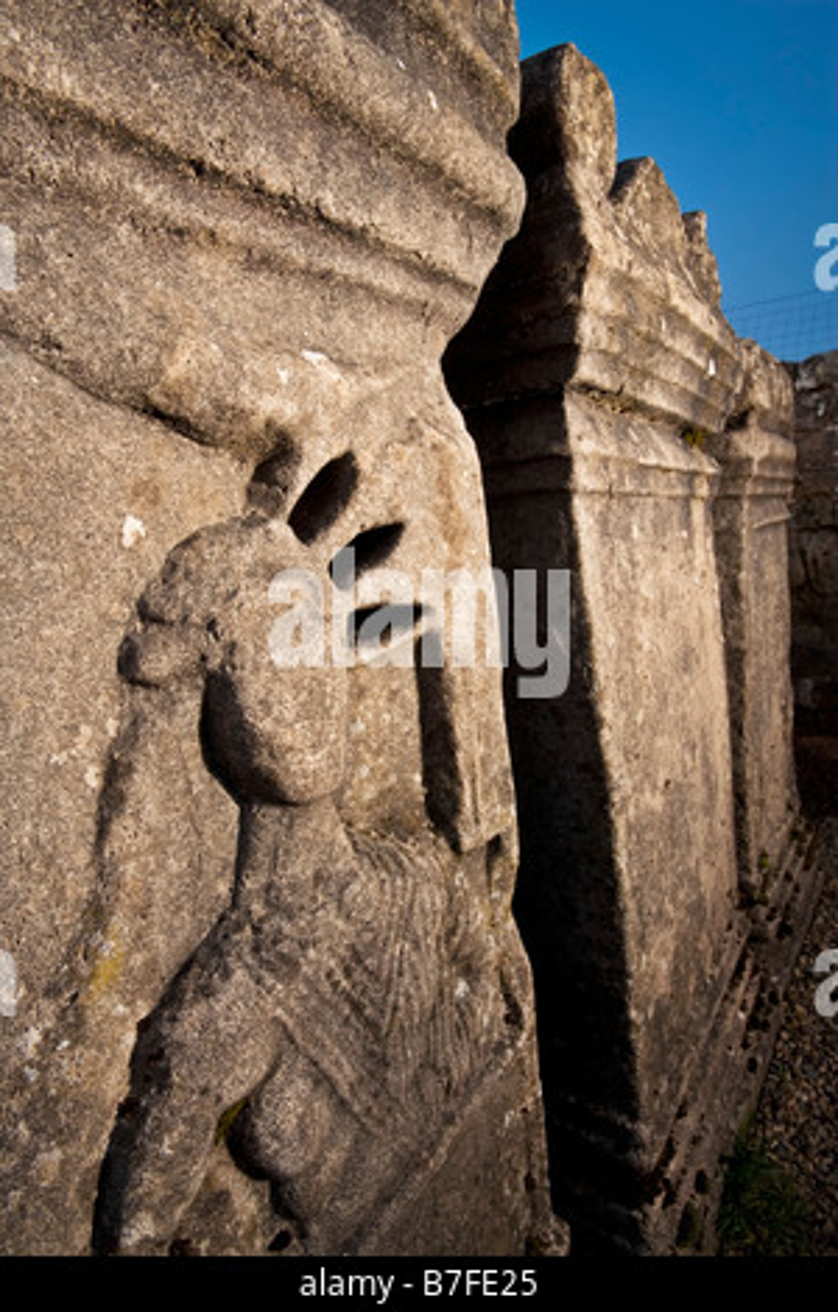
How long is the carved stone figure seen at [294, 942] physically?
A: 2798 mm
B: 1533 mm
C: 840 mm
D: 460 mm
D
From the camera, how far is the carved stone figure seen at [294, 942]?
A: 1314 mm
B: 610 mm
B
